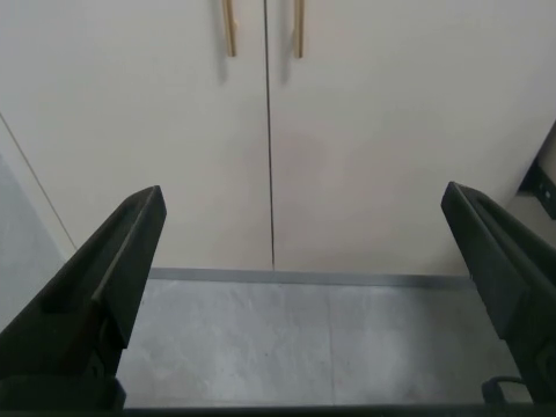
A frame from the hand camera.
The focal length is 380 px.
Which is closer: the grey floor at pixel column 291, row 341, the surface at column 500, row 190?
The surface at column 500, row 190
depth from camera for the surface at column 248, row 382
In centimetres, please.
About 66.3 cm
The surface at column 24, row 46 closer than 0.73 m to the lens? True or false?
True
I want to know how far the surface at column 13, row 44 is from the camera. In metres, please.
About 0.422 m
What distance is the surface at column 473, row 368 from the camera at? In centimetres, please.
About 68.0 cm
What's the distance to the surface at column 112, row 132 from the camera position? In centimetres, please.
About 48.5 cm
